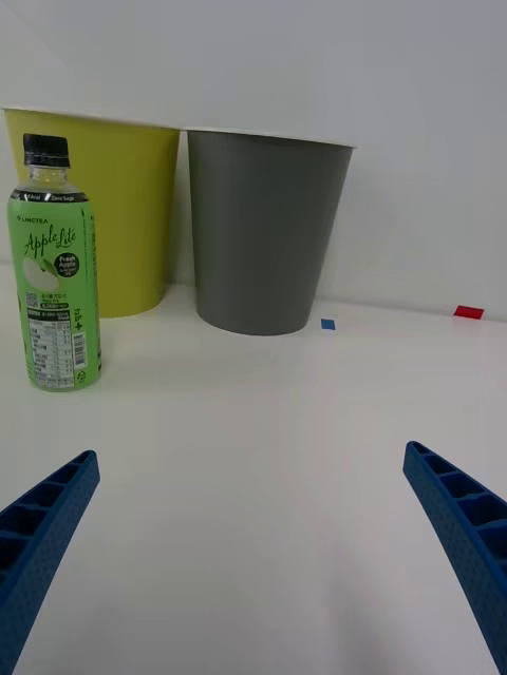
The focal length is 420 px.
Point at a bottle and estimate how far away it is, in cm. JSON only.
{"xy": [52, 233], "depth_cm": 30.6}
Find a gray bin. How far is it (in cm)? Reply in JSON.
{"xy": [263, 228], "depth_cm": 45.6}
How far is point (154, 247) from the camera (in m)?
0.530
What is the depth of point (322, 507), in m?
0.276
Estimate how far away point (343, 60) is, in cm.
52.6
